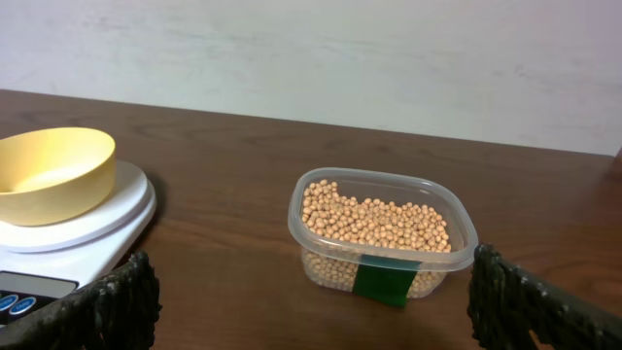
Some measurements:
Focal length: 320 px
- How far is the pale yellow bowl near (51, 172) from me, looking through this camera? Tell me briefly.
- 33.3cm from the camera.
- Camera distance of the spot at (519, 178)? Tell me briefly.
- Roughly 48.0cm.
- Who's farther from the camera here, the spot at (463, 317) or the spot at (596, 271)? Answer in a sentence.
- The spot at (596, 271) is deeper.
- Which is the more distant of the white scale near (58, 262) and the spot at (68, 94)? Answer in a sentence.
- My answer is the spot at (68, 94).
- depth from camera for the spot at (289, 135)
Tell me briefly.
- 56.2cm or so.
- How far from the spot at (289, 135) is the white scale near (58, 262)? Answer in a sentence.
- I get 37.4cm.
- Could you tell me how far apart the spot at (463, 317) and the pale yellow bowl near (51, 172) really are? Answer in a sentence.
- It's about 43.3cm.
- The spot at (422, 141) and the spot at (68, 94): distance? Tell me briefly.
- About 69.6cm apart.
